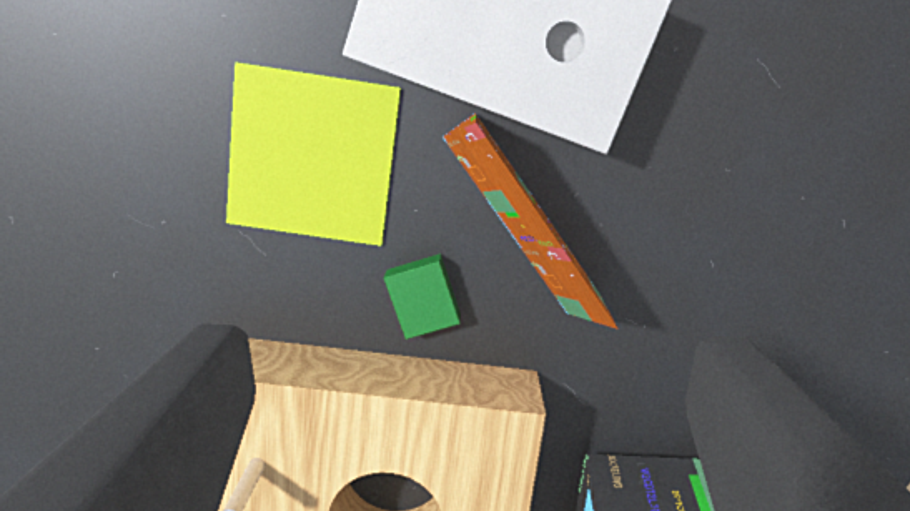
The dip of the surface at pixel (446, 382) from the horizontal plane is 90°.
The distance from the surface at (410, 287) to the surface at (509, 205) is 5.9 cm.
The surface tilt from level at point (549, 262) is 69°.
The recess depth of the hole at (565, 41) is 1.3 cm.
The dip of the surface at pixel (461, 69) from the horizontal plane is 0°.
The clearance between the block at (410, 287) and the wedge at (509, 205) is 3.2 cm.
